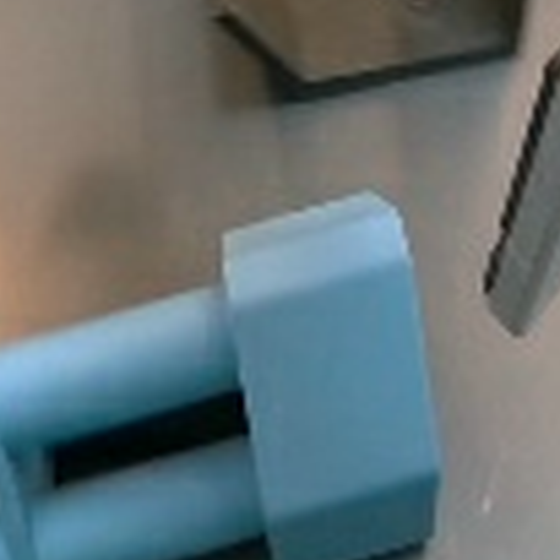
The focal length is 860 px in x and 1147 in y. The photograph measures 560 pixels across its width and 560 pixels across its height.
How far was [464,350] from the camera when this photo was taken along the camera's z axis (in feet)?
0.806

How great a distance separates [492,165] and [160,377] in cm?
13.5

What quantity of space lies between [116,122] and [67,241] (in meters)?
0.040

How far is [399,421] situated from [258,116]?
123mm

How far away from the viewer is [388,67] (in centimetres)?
28.8

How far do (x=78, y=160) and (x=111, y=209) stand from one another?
0.021 m

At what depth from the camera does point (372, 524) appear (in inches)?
7.96

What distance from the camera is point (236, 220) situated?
0.885 ft

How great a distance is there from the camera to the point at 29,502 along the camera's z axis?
0.204 meters

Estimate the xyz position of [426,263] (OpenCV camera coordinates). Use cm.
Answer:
(4.5, -0.4, 26.0)

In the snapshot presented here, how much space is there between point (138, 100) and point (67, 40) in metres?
0.037

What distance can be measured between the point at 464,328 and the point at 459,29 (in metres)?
0.088

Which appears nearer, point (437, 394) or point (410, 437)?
point (410, 437)

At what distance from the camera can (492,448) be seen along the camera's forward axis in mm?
232

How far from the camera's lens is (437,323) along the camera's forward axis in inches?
9.84

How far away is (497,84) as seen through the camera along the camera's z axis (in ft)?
0.956

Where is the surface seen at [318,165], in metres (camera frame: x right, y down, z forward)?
(0.012, -0.028, 0.278)

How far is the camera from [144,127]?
28.9 cm

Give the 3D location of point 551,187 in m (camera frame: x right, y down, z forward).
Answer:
(0.038, -0.010, 0.118)

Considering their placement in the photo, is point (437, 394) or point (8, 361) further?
point (437, 394)
